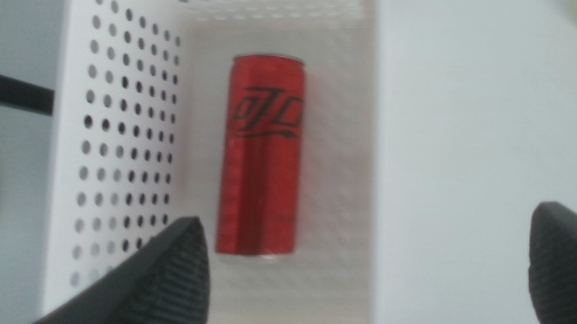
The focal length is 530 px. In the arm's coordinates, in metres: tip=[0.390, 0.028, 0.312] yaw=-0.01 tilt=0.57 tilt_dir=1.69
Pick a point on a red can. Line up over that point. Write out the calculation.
Red can: at (256, 220)
Going straight down, the gripper lands at: (399, 230)
Gap right in the picture ≈ -0.090 m
Gap up in the picture ≈ 0.009 m
Picture right, in the arm's axes = (cos(yaw), sin(yaw)) = (cos(-0.01), sin(-0.01)) = (1.000, -0.010)
Picture up, in the arm's axes = (-sin(yaw), cos(yaw)) = (0.010, 1.000)
Move = gap right * picture right + gap up * picture up = -0.090 * (1.000, -0.010) + 0.009 * (0.010, 1.000) = (-0.090, 0.010) m
Goal = tip + move = (0.390, 0.028) + (-0.090, 0.010) = (0.300, 0.038) m
Length of the move = sqrt((-0.090)^2 + 0.010^2) = 0.091 m
Lined up before moving (within 0.02 m)? 0.091 >= 0.02, so no
